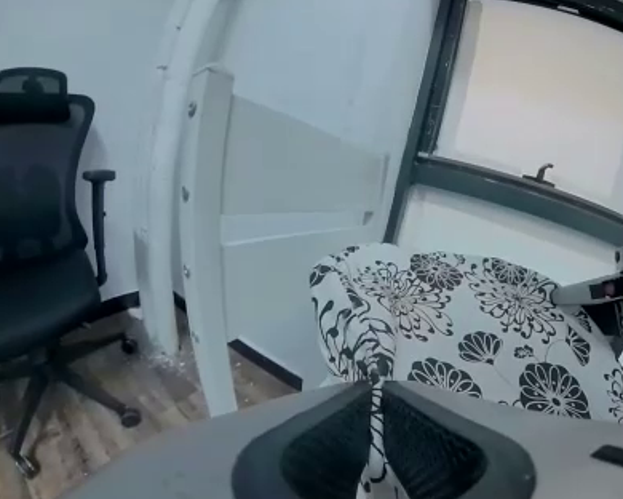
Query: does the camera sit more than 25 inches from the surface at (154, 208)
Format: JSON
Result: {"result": true}
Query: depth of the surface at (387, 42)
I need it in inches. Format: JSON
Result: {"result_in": 25.9}
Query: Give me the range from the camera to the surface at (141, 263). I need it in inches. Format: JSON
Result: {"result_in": 38.6}
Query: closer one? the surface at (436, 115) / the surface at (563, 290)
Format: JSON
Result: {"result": "surface at (563, 290)"}
